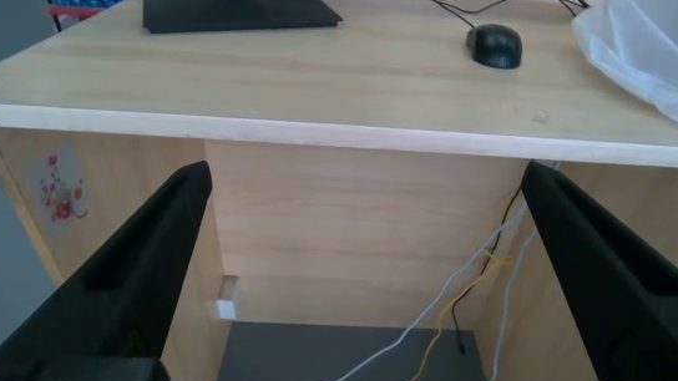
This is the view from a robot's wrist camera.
Determine whether the counter at pixel (314, 84) is located at a distance greater than 7 in from the camera. True or false?
True
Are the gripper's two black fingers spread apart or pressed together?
The gripper's two black fingers are spread apart.
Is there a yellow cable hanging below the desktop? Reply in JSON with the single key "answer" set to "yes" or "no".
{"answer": "yes"}
Is it the case that the bag at pixel (677, 45) is closer to the camera than the computer mouse at pixel (495, 44)? True or false?
True
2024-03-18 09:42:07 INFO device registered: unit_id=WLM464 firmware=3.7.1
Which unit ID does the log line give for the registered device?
The log line gives the unit ID WLM464.
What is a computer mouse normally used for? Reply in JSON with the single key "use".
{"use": "moving the pointer and clicking on a computer screen"}
